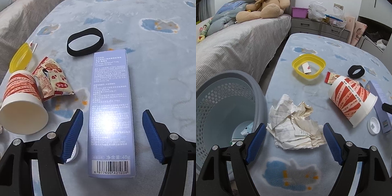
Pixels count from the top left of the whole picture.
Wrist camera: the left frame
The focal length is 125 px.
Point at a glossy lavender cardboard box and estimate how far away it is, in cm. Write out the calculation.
Location: (111, 113)
Opposite edges: (88, 115), (132, 113)
Size in the image = sqrt((132 - 88)**2 + (115 - 113)**2) = 44 px
True size ~ 4.3 cm
Depth = focal length * true size / size in the image = 125 * 4.3 / 44 = 12.2 cm
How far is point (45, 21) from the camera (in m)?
0.340
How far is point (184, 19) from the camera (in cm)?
23.9
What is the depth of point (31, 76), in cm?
16.2
